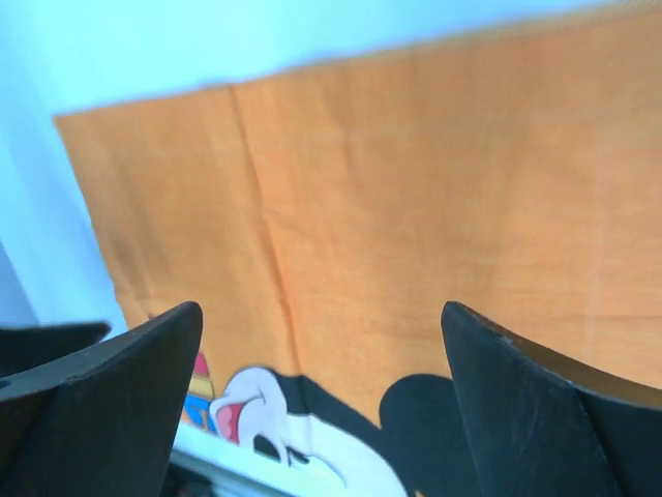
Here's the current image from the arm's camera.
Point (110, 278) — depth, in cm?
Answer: Approximately 51.4 cm.
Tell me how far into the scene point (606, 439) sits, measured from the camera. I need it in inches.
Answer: Point (606, 439) sits about 2.4 in away.
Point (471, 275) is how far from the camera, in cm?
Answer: Around 27.5 cm.
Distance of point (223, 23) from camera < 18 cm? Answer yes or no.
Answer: No.
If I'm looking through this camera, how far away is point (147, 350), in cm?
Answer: Maybe 10.2 cm.
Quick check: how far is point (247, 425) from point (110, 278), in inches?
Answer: ~10.0 in
